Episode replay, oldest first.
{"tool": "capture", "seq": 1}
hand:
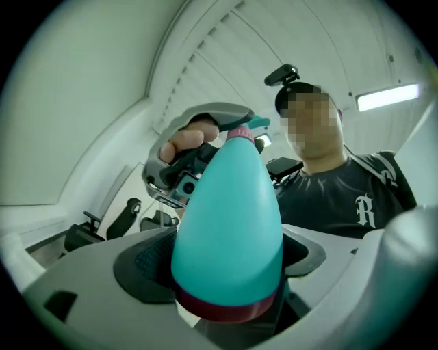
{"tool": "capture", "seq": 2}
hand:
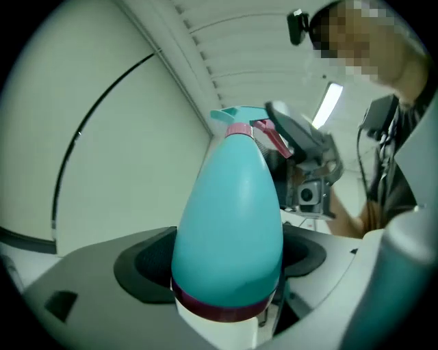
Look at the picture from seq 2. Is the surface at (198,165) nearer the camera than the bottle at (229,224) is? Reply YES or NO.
NO
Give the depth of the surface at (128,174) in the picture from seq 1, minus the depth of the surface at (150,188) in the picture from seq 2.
0.78 m
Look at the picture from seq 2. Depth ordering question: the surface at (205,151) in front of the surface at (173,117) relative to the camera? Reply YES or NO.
NO
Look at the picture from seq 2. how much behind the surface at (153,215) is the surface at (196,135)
0.61 m
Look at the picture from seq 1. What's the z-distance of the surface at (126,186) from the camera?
1.56 m
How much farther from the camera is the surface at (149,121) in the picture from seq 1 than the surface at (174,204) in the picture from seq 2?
0.47 m
